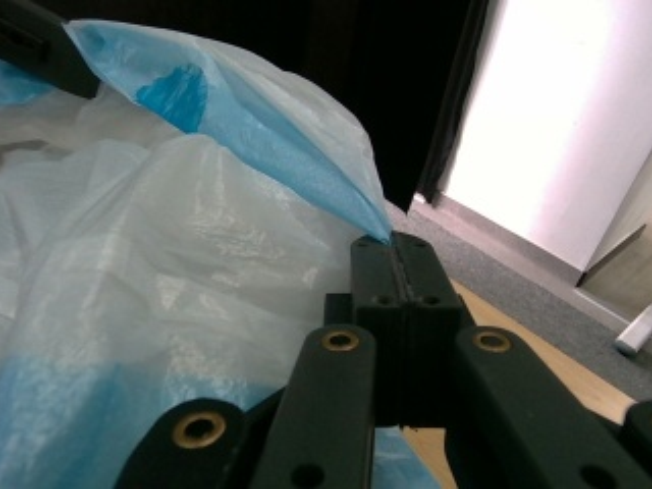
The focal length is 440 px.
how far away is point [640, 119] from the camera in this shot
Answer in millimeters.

About 1357mm

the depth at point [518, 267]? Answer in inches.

About 67.7in

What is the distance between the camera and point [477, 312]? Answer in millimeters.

About 507mm

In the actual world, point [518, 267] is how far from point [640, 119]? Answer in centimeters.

About 66.0cm

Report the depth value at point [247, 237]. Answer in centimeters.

About 13.0cm

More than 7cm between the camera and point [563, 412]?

No

